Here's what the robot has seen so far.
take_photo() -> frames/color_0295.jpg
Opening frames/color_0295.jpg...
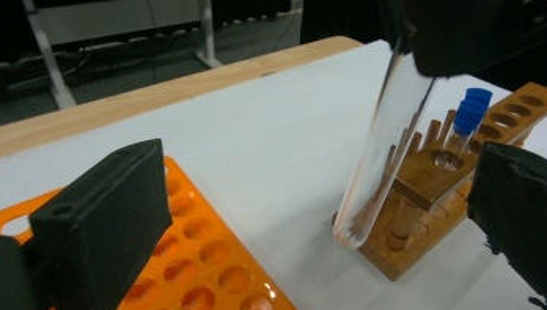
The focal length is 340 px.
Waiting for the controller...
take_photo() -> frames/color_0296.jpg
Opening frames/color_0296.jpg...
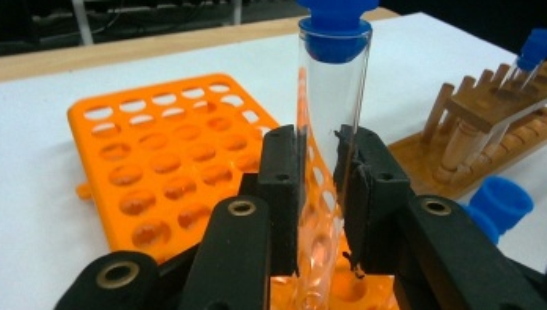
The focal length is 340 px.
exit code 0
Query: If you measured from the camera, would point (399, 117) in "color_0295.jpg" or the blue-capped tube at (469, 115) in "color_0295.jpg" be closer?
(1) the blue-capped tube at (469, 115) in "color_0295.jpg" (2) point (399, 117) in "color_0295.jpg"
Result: 2
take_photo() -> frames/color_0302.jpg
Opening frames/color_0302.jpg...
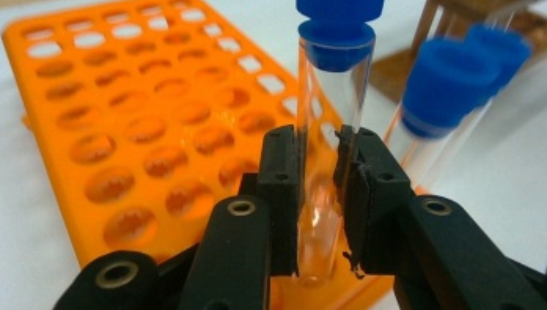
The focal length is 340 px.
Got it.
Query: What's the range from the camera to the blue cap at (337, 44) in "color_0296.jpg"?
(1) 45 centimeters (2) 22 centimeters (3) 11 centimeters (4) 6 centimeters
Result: 4
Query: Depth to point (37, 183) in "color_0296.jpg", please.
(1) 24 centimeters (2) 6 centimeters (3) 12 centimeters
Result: 1
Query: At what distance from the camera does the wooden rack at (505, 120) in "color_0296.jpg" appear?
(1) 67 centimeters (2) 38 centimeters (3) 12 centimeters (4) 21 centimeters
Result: 4
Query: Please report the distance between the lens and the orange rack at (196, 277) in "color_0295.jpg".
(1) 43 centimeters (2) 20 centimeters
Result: 2
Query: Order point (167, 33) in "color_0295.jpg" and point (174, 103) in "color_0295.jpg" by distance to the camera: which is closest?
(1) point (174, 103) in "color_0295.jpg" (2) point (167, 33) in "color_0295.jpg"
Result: 1
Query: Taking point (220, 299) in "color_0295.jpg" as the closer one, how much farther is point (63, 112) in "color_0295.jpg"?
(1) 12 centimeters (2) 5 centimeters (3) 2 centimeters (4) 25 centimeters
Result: 4
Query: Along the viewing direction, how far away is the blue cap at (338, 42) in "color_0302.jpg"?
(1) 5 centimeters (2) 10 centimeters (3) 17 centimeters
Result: 1
